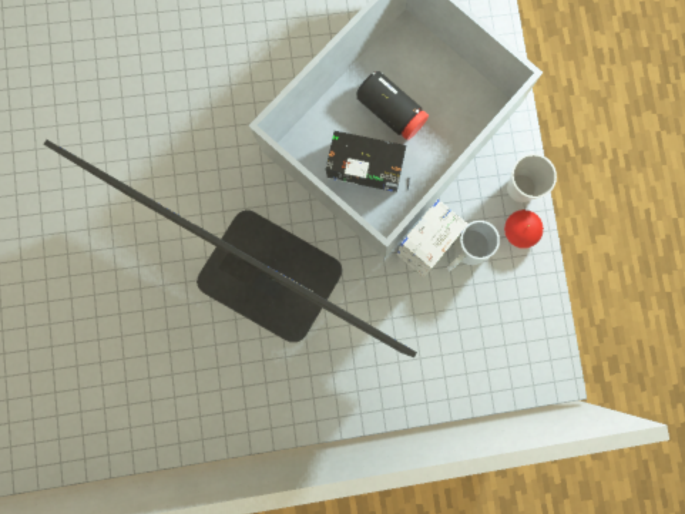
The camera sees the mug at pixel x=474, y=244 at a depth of 137 cm.
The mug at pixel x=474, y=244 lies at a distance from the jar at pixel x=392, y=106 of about 29 cm.
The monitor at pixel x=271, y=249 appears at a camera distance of 137 cm.
